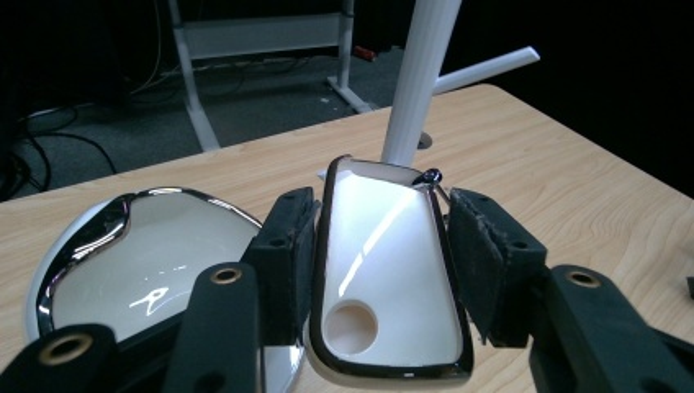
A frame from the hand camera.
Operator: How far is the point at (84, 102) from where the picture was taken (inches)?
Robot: Approx. 63.3 inches.
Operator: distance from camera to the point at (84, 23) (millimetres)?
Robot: Approx. 1238 millimetres.
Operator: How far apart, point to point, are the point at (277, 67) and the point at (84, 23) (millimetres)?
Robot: Approx. 967 millimetres.
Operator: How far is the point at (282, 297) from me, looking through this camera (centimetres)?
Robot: Approx. 7.2 centimetres.
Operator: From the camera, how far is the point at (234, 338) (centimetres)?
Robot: Approx. 5.2 centimetres.
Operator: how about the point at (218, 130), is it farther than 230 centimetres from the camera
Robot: No.
